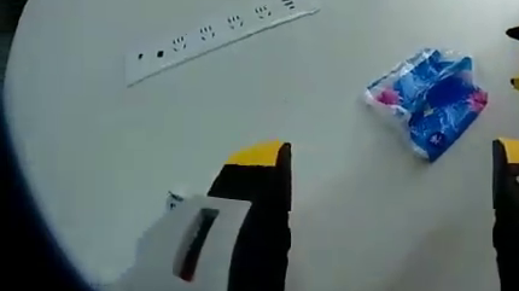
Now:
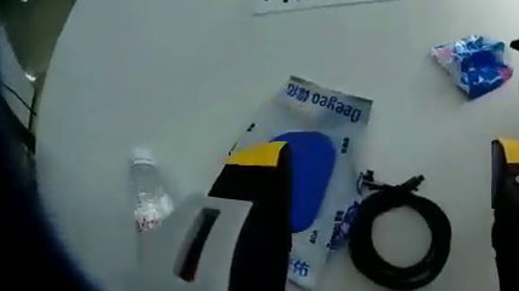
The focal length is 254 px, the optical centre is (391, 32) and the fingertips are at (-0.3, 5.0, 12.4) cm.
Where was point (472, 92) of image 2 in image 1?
[432, 154]
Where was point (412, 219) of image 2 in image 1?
out of view
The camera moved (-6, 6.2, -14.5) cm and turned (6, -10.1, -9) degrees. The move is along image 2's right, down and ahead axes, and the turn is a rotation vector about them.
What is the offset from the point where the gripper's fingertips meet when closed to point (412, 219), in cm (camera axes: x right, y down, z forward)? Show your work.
Same point in image 1: out of view, so can't triangulate
Depth by eye: about 20.5 cm
Right of the camera: about 2.0 cm
Down from the camera: about 18.7 cm
From the fingertips = (right, down, depth) - fingertips = (2.0, 18.7, 20.5) - (-0.3, 5.0, 12.4) = (2.3, 13.7, 8.1) cm
Would the fingertips close on that exact spot? no
